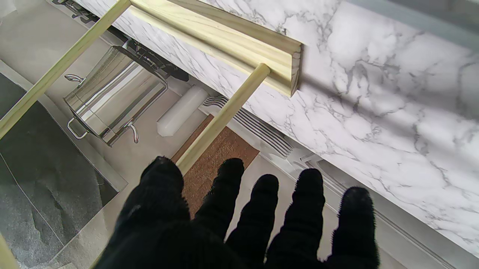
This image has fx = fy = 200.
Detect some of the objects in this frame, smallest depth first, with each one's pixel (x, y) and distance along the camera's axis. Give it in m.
- light wooden rack: [272, 58], 0.202 m
- brown mat: [198, 181], 0.485 m
- white cylindrical object: [170, 122], 0.527 m
- stainless steel pot: [107, 102], 0.593 m

